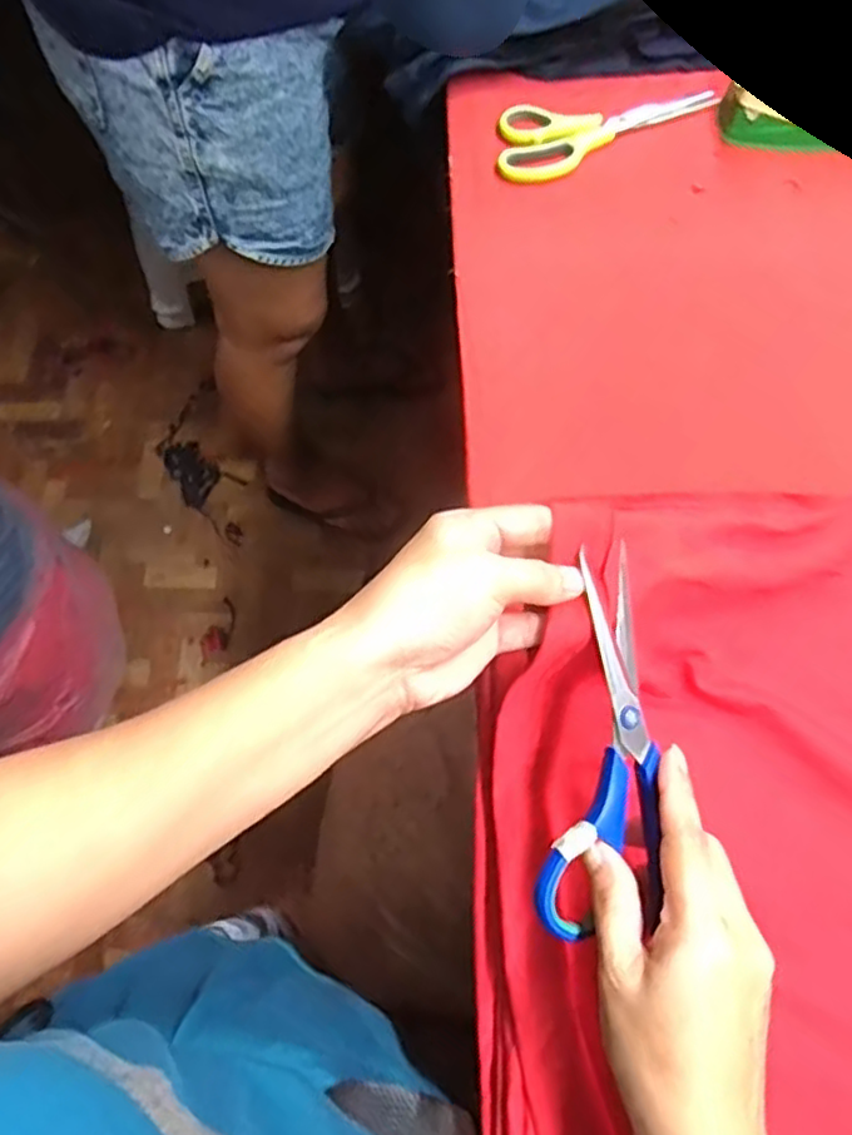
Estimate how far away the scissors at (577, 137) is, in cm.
64.6
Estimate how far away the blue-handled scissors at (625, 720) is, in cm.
34.9
